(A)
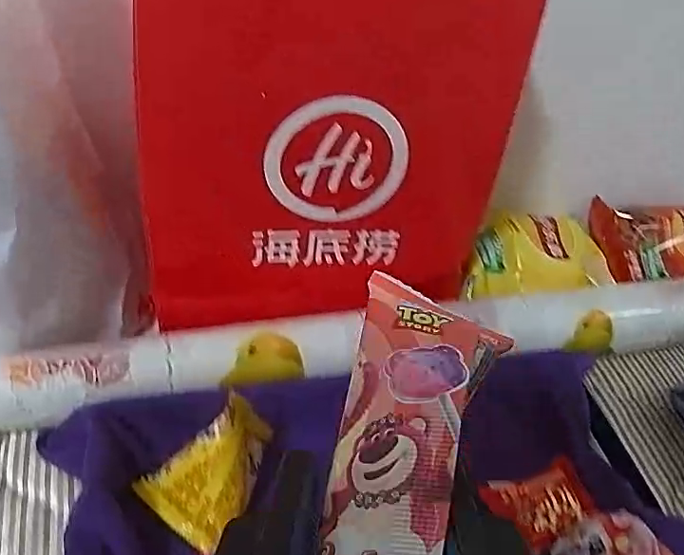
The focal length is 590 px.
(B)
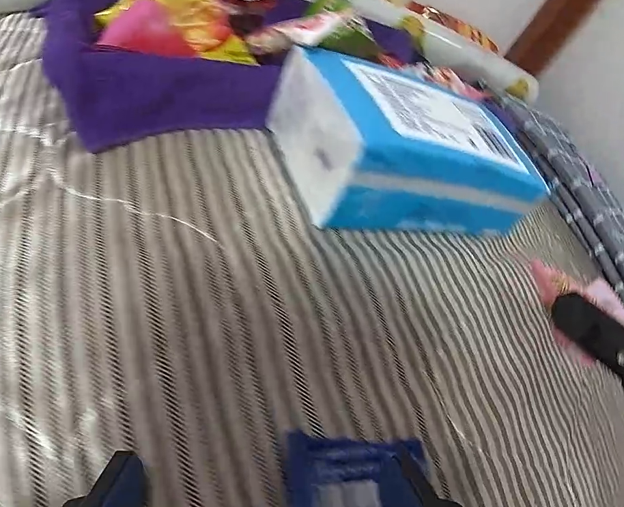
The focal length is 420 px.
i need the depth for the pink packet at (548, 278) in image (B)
163mm

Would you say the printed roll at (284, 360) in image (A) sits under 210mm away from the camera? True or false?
False

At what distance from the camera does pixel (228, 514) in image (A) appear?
288mm

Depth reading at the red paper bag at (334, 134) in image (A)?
318mm

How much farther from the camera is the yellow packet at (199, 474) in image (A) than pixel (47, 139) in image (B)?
111mm

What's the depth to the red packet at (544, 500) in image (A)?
313mm

